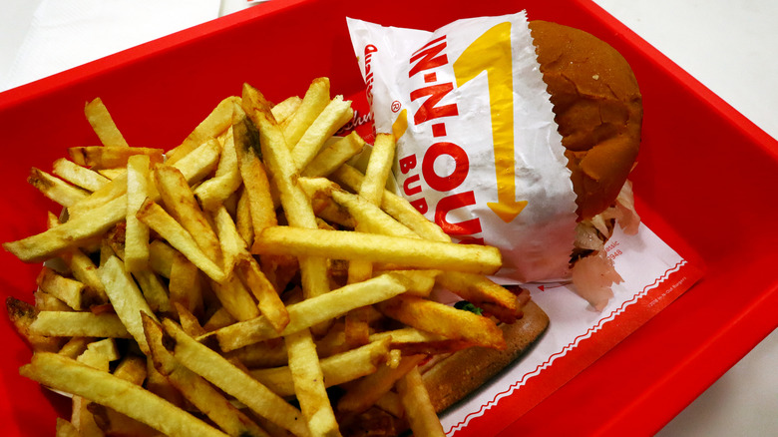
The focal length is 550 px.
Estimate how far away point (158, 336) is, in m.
0.212
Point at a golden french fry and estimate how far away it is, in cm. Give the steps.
Location: (379, 248)
Opposite edges: (255, 240), (501, 260)
Apparent size = sqrt((501 - 255)^2 + (260 - 240)^2) = 247 px
Actual size ≈ 9.9 cm
Depth = focal length * actual size / apparent size = 550 * 9.9 / 247 = 22.0 cm
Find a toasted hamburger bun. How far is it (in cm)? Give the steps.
Location: (591, 111)
Opposite edges: (570, 27), (613, 201)
Apparent size = sqrt((613 - 570)^2 + (201 - 27)^2) = 179 px
Actual size ≈ 8.6 cm
Depth = focal length * actual size / apparent size = 550 * 8.6 / 179 = 26.4 cm
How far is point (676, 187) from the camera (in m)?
0.349
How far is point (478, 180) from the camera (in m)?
0.275
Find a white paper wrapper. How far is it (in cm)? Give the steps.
Location: (474, 136)
Opposite edges: (410, 30), (560, 277)
Apparent size = sqrt((560 - 410)^2 + (277 - 30)^2) = 289 px
Actual size ≈ 14.6 cm
Depth = focal length * actual size / apparent size = 550 * 14.6 / 289 = 27.8 cm
